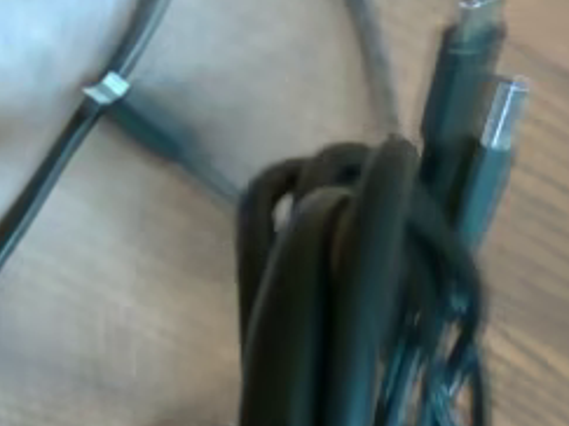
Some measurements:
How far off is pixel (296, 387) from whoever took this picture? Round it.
~0.07 m
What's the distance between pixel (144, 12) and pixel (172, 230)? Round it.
~0.06 m
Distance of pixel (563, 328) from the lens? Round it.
~0.32 m
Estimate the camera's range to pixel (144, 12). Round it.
~0.21 m
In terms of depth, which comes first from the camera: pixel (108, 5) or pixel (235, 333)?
pixel (108, 5)
